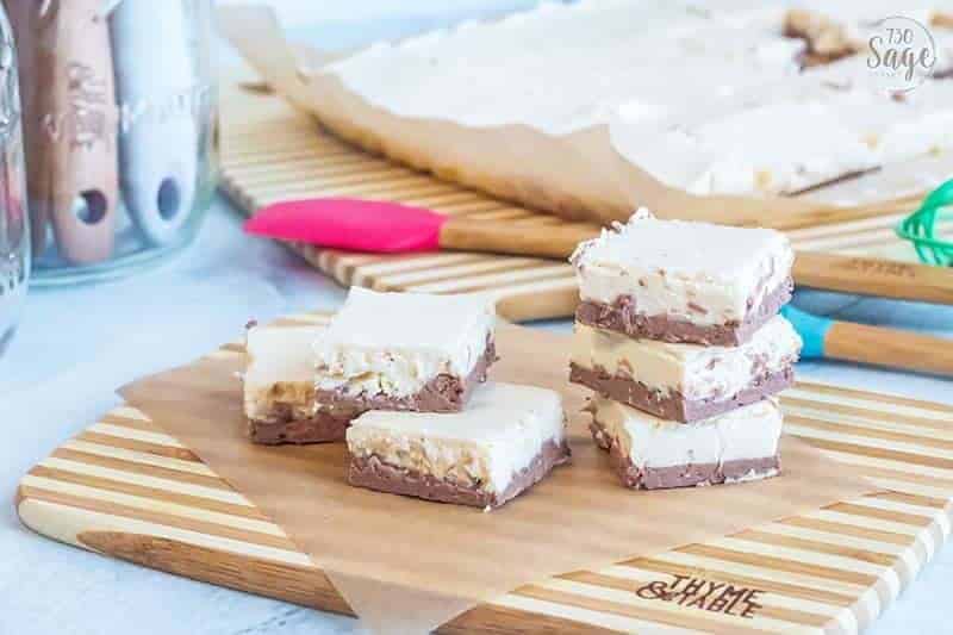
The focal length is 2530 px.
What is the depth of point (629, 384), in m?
0.618
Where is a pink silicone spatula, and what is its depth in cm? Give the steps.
Location: (406, 229)
Edge pixels: (249, 219), (592, 236)
Apparent size = sqrt((592 - 249)^2 + (236 - 219)^2) = 343 px
Real size: about 10.5 cm
Distance = focal length * real size / apparent size = 2530 * 10.5 / 343 = 77.4 cm
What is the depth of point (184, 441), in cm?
64.8
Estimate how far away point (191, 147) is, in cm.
75.9
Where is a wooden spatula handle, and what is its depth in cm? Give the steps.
Location: (515, 237)
Edge pixels: (440, 235), (597, 235)
Apparent size = 597 - 440 = 157 px
Real size: about 4.8 cm
Distance = focal length * real size / apparent size = 2530 * 4.8 / 157 = 77.4 cm
